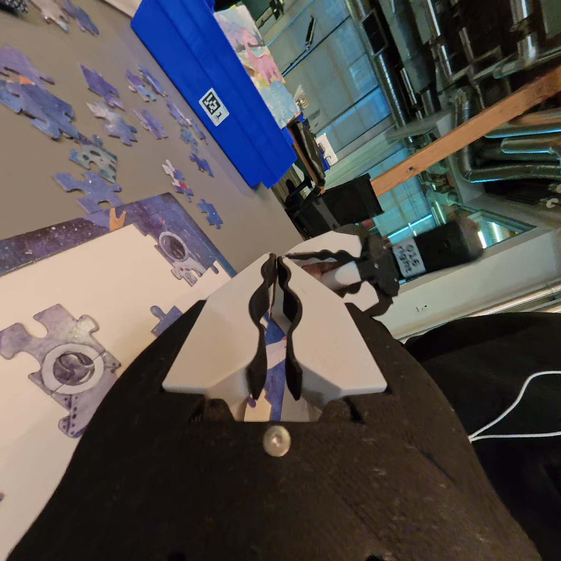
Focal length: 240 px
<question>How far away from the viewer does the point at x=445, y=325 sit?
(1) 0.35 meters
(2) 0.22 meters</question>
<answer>(1)</answer>
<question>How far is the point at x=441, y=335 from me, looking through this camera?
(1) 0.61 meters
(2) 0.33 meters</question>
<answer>(2)</answer>
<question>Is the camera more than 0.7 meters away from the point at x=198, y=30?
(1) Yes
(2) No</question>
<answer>(2)</answer>
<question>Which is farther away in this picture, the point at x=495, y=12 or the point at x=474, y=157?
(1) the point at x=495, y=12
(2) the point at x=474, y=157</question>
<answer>(2)</answer>
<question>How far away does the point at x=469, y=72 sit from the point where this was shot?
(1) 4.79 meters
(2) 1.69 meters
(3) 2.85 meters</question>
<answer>(3)</answer>
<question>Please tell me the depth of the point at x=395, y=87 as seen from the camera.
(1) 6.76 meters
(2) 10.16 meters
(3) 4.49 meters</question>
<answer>(3)</answer>
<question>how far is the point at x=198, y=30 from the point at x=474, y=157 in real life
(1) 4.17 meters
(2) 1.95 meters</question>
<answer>(1)</answer>
